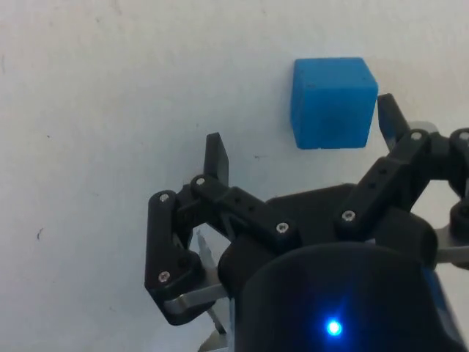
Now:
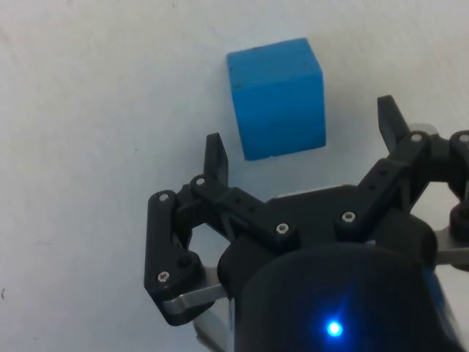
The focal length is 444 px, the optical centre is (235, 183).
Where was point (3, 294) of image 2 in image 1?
[39, 234]
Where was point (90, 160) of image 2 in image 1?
[157, 127]
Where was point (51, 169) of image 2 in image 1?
[122, 129]
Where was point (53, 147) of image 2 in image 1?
[130, 110]
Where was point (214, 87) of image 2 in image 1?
[277, 85]
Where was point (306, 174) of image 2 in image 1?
[333, 172]
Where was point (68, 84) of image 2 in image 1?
[160, 60]
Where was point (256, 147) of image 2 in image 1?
[311, 138]
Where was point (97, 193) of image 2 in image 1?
[155, 157]
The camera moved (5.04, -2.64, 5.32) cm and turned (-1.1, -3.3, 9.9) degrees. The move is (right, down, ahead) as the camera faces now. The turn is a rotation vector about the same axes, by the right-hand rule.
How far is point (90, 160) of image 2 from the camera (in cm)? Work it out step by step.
Match in image 1: (157, 127)
Lens distortion: small
Corrected for the turn = (157, 127) rotated by (1.1, 3.3, -9.9) degrees = (174, 131)
Parallax in x = 174 - 90 = 84 px
Pixels from centre = 174 - 235 = -61 px
Depth = (focal length × move right - pixels from centre × move ahead) / parallax = (444 × 5.04 - (-61) × 5.32) / 84 = (2237.76 - (-324.52)) / 84 = 2562.28 / 84 = 30.5 cm
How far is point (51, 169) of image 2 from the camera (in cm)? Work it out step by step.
Match in image 1: (122, 129)
Lens distortion: small
Corrected for the turn = (122, 129) rotated by (1.1, 3.3, -9.9) degrees = (140, 139)
Parallax in x = 140 - 51 = 89 px
Pixels from centre = 140 - 235 = -95 px
Depth = (focal length × move right - pixels from centre × move ahead) / parallax = (444 × 5.04 - (-95) × 5.32) / 89 = (2237.76 - (-505.4)) / 89 = 2743.16 / 89 = 30.8 cm
